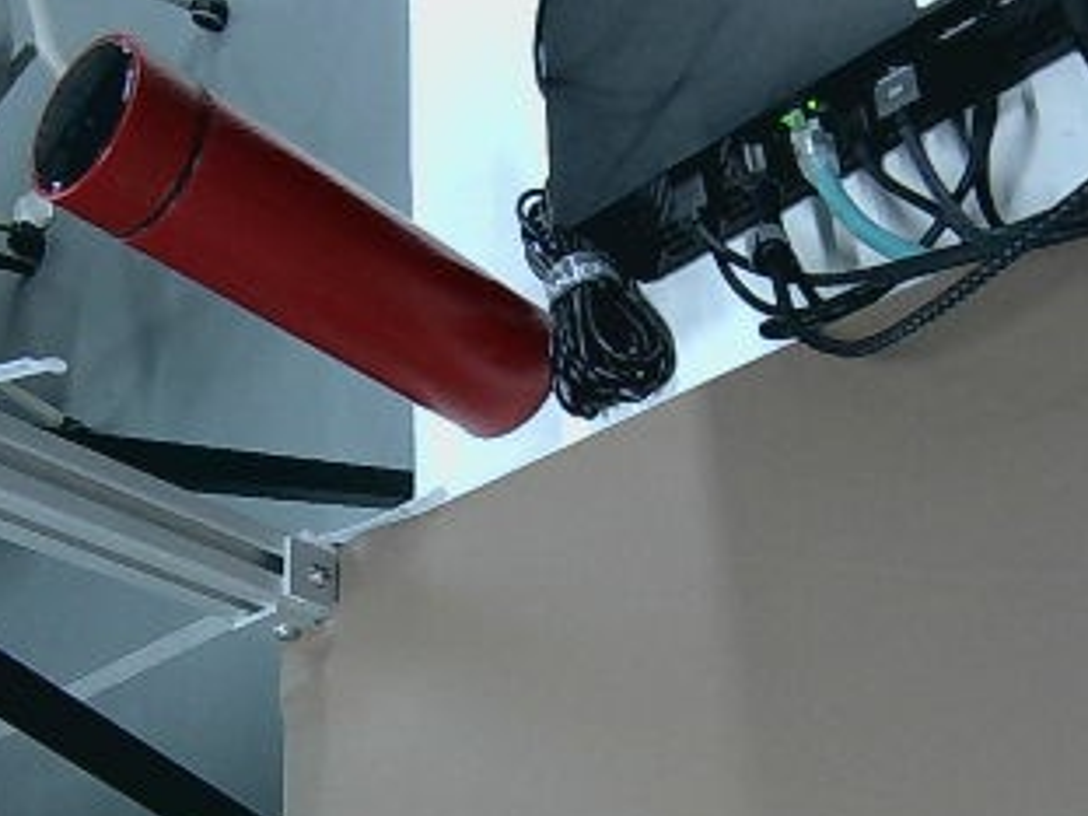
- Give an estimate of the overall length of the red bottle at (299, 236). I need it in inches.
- 8.5 inches
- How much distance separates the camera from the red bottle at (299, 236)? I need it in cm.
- 59.2 centimeters
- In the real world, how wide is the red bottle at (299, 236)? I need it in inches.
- 2.3 inches
